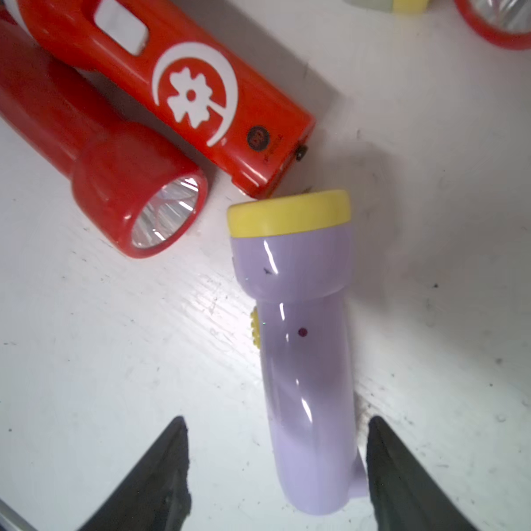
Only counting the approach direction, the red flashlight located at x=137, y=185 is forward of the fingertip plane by 43 mm.
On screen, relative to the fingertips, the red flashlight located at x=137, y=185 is higher.
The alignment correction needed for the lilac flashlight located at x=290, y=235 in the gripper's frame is 3 mm right and 54 mm up.
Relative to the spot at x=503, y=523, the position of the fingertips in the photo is higher.
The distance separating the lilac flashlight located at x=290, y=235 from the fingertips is 59 mm.
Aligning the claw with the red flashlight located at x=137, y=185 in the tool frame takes 51 mm left and 64 mm up.
